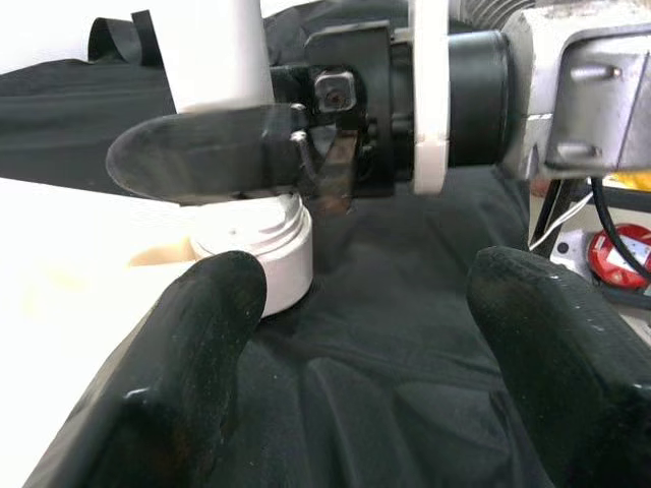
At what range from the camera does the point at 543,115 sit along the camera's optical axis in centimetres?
11.9

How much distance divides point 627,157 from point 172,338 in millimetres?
132

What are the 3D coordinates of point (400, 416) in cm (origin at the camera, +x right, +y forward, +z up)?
(3.1, 17.4, -7.2)

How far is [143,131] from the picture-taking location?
0.399 ft

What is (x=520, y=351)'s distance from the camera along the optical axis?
77mm

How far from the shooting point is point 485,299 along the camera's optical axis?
9.2cm

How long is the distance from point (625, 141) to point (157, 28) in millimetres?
149

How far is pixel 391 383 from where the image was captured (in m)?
0.19

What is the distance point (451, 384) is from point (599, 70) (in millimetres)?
133

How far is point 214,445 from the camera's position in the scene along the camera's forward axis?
0.230ft

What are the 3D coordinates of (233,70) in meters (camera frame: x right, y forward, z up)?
(-0.031, 0.133, 0.058)

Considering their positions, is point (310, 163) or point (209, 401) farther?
point (310, 163)

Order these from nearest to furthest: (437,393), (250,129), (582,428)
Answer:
(582,428)
(250,129)
(437,393)

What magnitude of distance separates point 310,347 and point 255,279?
0.11 metres

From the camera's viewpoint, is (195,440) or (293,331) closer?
(195,440)

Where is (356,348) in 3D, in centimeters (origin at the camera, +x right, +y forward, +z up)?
(1.4, 20.1, -4.9)

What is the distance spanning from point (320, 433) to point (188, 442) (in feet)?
0.39

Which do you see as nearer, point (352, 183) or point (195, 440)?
point (195, 440)

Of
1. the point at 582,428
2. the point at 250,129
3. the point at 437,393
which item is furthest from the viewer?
the point at 437,393

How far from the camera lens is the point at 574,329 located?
63 millimetres

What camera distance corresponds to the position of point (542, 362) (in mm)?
70

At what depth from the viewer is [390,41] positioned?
122 mm

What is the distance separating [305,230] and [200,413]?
13.6 cm
